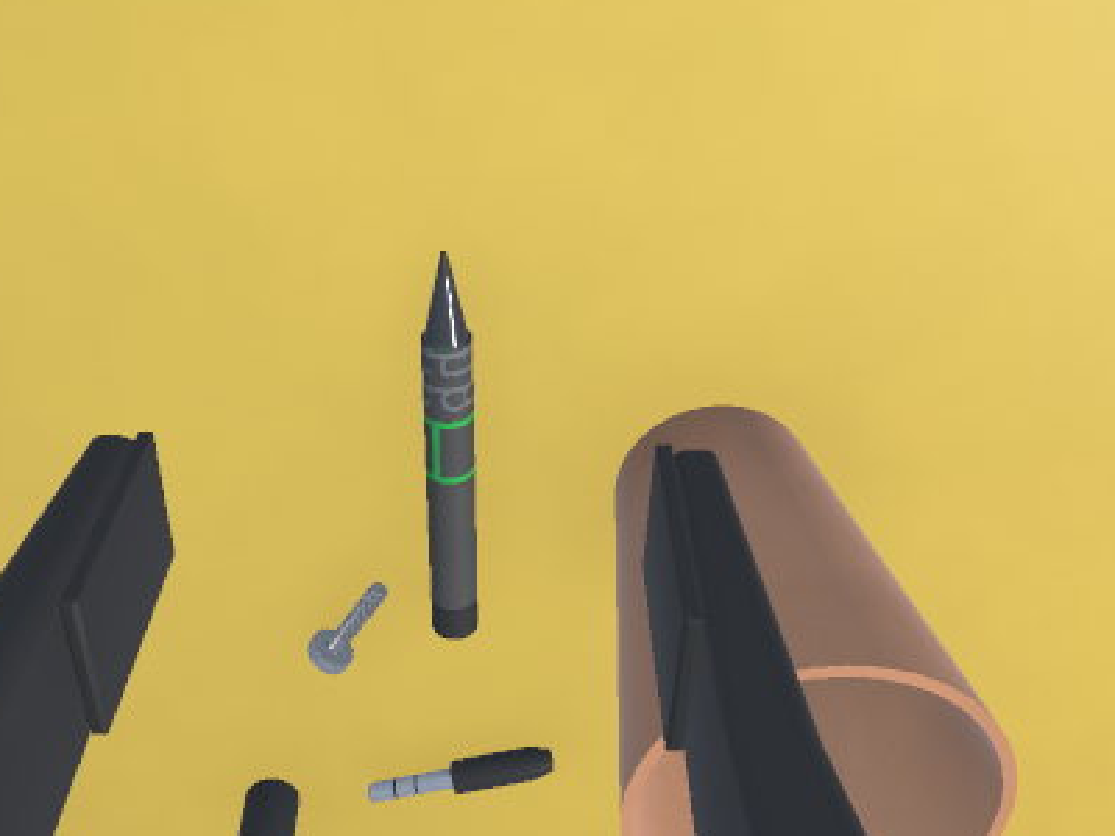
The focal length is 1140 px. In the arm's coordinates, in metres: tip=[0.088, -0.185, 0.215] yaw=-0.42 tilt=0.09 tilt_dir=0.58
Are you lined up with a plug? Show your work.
Plug: pixel (469, 776)
Spot straight below the gripper: (437, 48)
Gap right in the picture ≈ 0.010 m
Gap up in the picture ≈ -0.245 m
Picture right, in the arm's axes = (cos(yaw), sin(yaw)) = (cos(-0.42), sin(-0.42)) = (0.913, -0.408)
Picture up, in the arm's axes = (-sin(yaw), cos(yaw)) = (0.408, 0.913)
Move = gap right · picture right + gap up · picture up = 0.010 · (0.913, -0.408) + (-0.245) · (0.408, 0.913) = (-0.091, -0.228) m
New position = tip + move = (0.088, -0.185) + (-0.091, -0.228) = (-0.003, -0.413) m
Distance to move = √((-0.091)² + (-0.228)²) = 0.245 m
Lined up (within 0.02 m)? 0.245 ≥ 0.02, so no
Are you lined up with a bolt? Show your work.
Bolt: pixel (338, 639)
Spot straight below the gripper: (437, 48)
Gap right in the picture ≈ -0.031 m
Gap up in the picture ≈ -0.183 m
Picture right, in the arm's axes = (cos(yaw), sin(yaw)) = (cos(-0.42), sin(-0.42)) = (0.913, -0.408)
Picture up, in the arm's axes = (-sin(yaw), cos(yaw)) = (0.408, 0.913)
Move = gap right · picture right + gap up · picture up = -0.031 · (0.913, -0.408) + (-0.183) · (0.408, 0.913) = (-0.103, -0.154) m
New position = tip + move = (0.088, -0.185) + (-0.103, -0.154) = (-0.015, -0.339) m
Distance to move = √((-0.103)² + (-0.154)²) = 0.185 m
Lined up (within 0.02 m)? 0.185 ≥ 0.02, so no
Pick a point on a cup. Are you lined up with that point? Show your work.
Cup: pixel (832, 625)
Spot straight below the gripper: (437, 48)
Gap right in the picture ≈ 0.083 m
Gap up in the picture ≈ -0.092 m
Picture right, in the arm's axes = (cos(yaw), sin(yaw)) = (cos(-0.42), sin(-0.42)) = (0.913, -0.408)
Picture up, in the arm's axes = (-sin(yaw), cos(yaw)) = (0.408, 0.913)
Move = gap right · picture right + gap up · picture up = 0.083 · (0.913, -0.408) + (-0.092) · (0.408, 0.913) = (0.038, -0.118) m
New position = tip + move = (0.088, -0.185) + (0.038, -0.118) = (0.126, -0.303) m
Distance to move = √(0.038² + (-0.118)²) = 0.124 m
Lined up (within 0.02 m)? 0.124 ≥ 0.02, so no
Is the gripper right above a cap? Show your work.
Cap: pixel (268, 829)
Spot straight below the gripper: (437, 48)
Gap right in the picture ≈ -0.056 m
Gap up in the picture ≈ -0.256 m
Picture right, in the arm's axes = (cos(yaw), sin(yaw)) = (cos(-0.42), sin(-0.42)) = (0.913, -0.408)
Picture up, in the arm's axes = (-sin(yaw), cos(yaw)) = (0.408, 0.913)
Move = gap right · picture right + gap up · picture up = -0.056 · (0.913, -0.408) + (-0.256) · (0.408, 0.913) = (-0.156, -0.211) m
New position = tip + move = (0.088, -0.185) + (-0.156, -0.211) = (-0.068, -0.396) m
Distance to move = √((-0.156)² + (-0.211)²) = 0.262 m
Lined up (within 0.02 m)? 0.262 ≥ 0.02, so no
